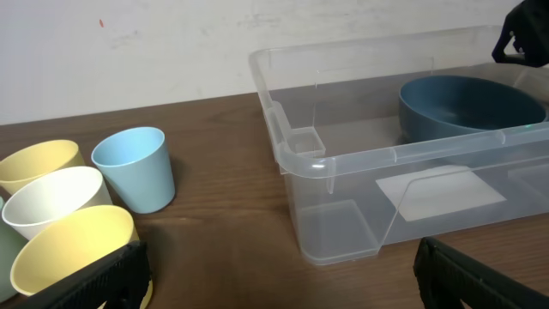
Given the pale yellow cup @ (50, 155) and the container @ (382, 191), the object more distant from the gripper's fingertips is the pale yellow cup.
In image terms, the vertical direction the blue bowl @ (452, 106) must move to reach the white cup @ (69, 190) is down.
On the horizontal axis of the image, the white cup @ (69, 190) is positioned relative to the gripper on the left.
